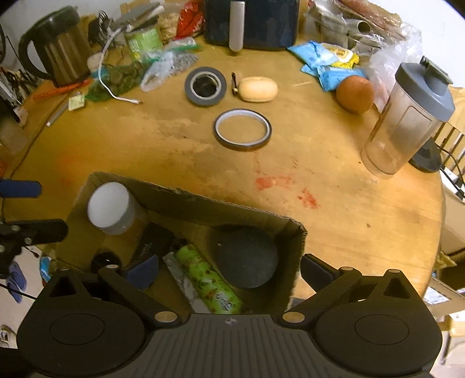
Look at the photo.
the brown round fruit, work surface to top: 6.5cm.
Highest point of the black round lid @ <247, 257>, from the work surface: 4.8cm.
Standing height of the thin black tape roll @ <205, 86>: 5.5cm.
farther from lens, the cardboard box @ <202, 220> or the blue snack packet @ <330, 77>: The blue snack packet.
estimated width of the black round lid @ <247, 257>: 5.7cm.
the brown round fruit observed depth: 31.7cm.
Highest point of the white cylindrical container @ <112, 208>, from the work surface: 6.8cm.
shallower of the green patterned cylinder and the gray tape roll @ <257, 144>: The green patterned cylinder.
